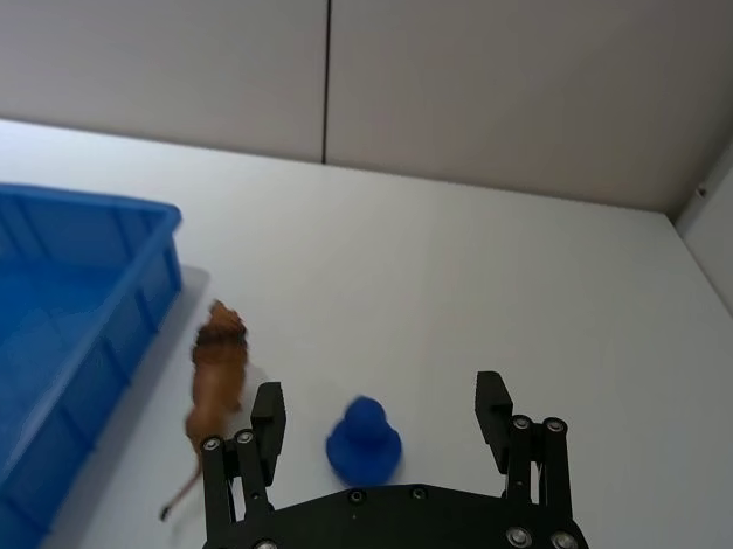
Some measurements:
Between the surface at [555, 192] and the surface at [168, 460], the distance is 49 cm.
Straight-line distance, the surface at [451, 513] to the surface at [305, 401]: 23 cm.
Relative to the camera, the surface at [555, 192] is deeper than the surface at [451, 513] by 45 cm.
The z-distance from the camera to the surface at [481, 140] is 52 cm.
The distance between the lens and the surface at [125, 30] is 49 cm.
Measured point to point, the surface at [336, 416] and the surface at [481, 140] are 36 cm apart.
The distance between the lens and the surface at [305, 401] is 32 cm.
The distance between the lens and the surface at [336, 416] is 31 cm.
